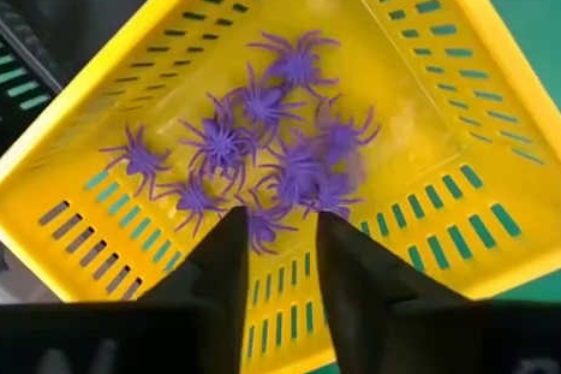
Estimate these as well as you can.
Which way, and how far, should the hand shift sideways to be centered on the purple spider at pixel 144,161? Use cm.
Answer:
left by 4.8
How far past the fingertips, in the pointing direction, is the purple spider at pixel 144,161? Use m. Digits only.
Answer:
0.041
